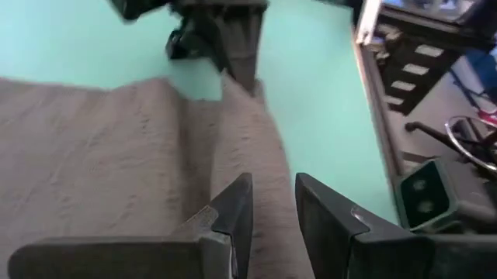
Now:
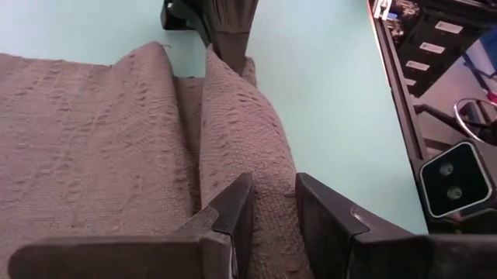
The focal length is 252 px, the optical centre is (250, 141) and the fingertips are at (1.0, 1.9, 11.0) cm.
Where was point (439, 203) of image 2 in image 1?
[413, 216]
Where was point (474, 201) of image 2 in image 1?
[439, 213]
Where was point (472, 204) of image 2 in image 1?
[440, 217]
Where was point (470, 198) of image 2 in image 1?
[438, 212]
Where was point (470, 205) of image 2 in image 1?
[439, 218]
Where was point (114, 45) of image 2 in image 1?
[119, 71]
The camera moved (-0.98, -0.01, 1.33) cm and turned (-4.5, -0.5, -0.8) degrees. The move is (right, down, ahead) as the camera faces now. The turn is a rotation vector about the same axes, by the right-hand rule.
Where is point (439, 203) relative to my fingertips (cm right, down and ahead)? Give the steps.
Match in image 1: (413, 216)
Lens distortion: small
With the camera's turn undone = (413, 216) rotated by (4.5, 0.5, 0.8) degrees = (412, 197)
Shift in x = 412 - 439 = -27 px
Pixels from centre = 412 - 250 = 162 px
Depth = (focal length * move right - pixels from centre * move ahead) / shift = (252 * (-0.98) - 162 * 1.33) / (-27) = (-246.96 - 215.46) / (-27) = -462.42 / (-27) = 17.1 cm
Right of the camera: about 13.0 cm
Down from the camera: about 4.2 cm
Offset = (right, down, depth) - fingertips = (13.0, 4.2, 17.1) - (1.0, 1.9, 11.0) = (12.0, 2.3, 6.1) cm
Would closing now pinch that exact spot? no
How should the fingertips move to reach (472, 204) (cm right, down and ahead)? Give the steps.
Match in image 1: (440, 217)
Lens distortion: small
With the camera's turn undone = (440, 217) rotated by (4.5, 0.5, 0.8) degrees = (439, 199)
Shift in x = 439 - 472 = -33 px
Pixels from centre = 439 - 250 = 189 px
Depth = (focal length * move right - pixels from centre * move ahead) / shift = (252 * (-0.98) - 189 * 1.33) / (-33) = (-246.96 - 251.37) / (-33) = -498.33 / (-33) = 15.1 cm
Right of the camera: about 13.5 cm
Down from the camera: about 3.8 cm
Offset = (right, down, depth) - fingertips = (13.5, 3.8, 15.1) - (1.0, 1.9, 11.0) = (12.5, 1.9, 4.1) cm
Would closing now pinch that exact spot? no
